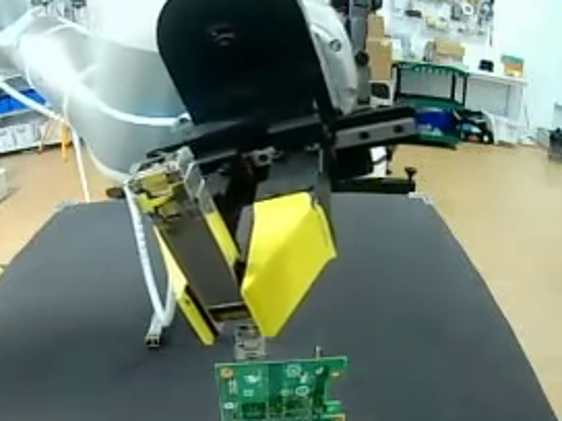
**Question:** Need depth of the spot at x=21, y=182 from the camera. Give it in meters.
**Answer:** 3.3

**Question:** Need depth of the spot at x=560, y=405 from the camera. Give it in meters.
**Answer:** 1.2

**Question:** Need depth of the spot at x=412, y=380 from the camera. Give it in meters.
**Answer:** 0.4

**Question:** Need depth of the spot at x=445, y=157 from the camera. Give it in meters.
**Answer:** 3.4

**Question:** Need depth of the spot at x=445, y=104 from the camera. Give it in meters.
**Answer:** 3.6

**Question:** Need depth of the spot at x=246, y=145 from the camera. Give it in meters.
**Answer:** 0.2

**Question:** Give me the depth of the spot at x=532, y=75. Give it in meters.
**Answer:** 3.9

